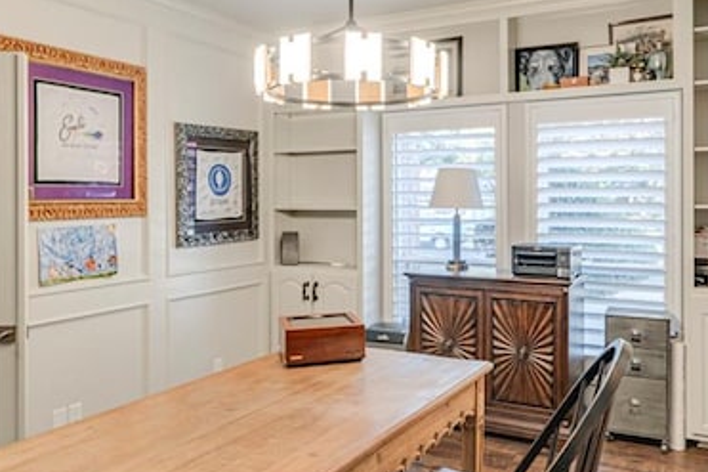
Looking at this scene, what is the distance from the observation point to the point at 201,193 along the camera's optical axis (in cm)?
442

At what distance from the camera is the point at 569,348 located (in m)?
3.60

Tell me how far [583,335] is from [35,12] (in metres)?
3.48

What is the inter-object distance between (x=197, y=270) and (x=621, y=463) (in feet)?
9.21

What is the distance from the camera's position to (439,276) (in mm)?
3933

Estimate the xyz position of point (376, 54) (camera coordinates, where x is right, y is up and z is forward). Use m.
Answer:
(0.08, 0.59, 2.10)

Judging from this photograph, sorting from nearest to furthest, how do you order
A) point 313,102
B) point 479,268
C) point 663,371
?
point 313,102
point 663,371
point 479,268

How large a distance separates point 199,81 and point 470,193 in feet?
6.44

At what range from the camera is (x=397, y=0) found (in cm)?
409

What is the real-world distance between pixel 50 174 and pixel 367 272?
209 cm

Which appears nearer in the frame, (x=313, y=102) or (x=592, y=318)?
(x=313, y=102)

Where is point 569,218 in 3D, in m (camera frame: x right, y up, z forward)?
(1.32, 0.11, 3.90)

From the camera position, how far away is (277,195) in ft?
16.7

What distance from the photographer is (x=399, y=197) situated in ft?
14.9

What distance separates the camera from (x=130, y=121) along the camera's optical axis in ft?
12.8

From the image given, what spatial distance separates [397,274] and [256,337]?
1.20m

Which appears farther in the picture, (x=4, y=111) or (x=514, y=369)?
(x=514, y=369)

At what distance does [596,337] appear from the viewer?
390 centimetres

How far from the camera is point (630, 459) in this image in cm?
344

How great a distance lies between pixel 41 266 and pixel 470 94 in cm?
275

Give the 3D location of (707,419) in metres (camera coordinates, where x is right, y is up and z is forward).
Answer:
(1.94, -1.00, 3.50)

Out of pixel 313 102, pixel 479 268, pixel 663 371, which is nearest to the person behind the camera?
pixel 313 102
